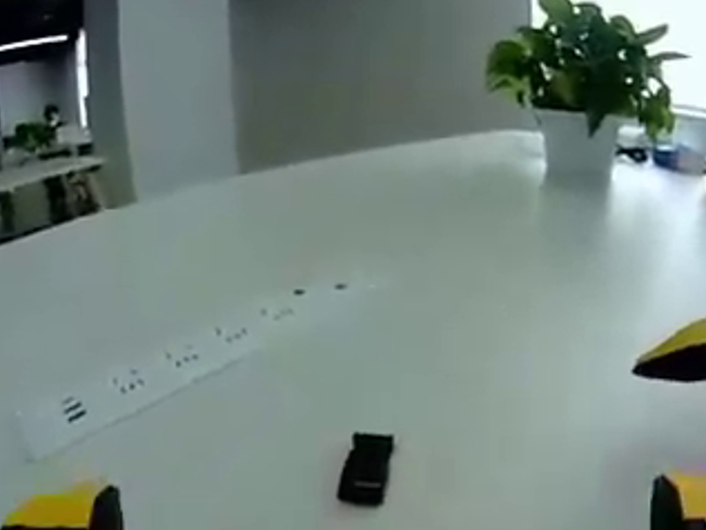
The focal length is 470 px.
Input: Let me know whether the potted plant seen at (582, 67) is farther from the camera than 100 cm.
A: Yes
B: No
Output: B
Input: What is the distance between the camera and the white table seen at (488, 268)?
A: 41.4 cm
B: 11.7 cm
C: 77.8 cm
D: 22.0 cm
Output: A
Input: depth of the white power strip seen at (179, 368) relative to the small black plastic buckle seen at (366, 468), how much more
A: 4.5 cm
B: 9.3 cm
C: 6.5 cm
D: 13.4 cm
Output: B
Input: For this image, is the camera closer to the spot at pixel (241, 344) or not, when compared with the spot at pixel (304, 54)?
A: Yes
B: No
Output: A
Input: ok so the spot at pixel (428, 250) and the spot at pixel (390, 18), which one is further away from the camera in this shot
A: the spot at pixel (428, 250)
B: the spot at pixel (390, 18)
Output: B
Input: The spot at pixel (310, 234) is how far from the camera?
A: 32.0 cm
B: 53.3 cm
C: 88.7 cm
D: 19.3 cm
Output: B
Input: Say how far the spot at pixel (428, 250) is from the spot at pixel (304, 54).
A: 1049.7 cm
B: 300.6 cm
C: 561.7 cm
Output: B
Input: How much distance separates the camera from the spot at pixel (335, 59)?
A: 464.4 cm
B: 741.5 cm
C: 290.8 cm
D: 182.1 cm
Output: C
